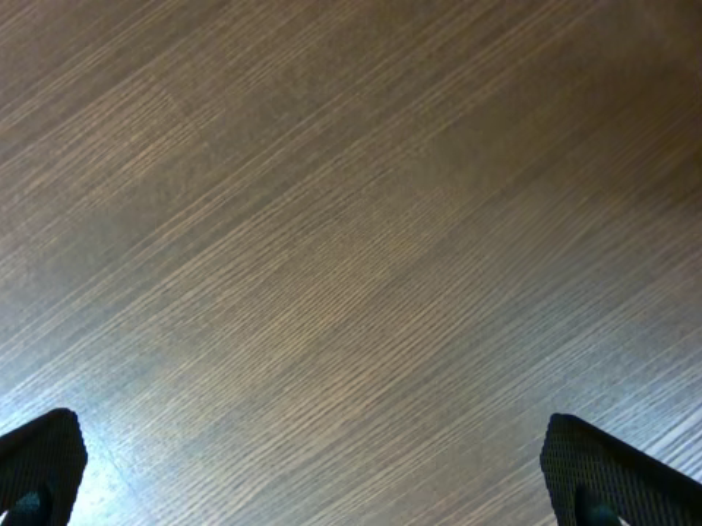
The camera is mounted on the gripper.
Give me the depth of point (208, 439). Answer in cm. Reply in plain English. It's 28.4 centimetres away.
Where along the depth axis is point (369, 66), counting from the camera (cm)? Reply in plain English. The depth is 29.3 centimetres.
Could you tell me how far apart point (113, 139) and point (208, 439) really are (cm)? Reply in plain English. Just about 19.6 centimetres.
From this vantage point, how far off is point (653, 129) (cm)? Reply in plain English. Approximately 29.7 centimetres.
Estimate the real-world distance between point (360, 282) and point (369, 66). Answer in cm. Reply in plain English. Roughly 13.3 centimetres.
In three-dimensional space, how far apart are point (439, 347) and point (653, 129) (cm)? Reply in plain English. I'd say 18.3 centimetres.
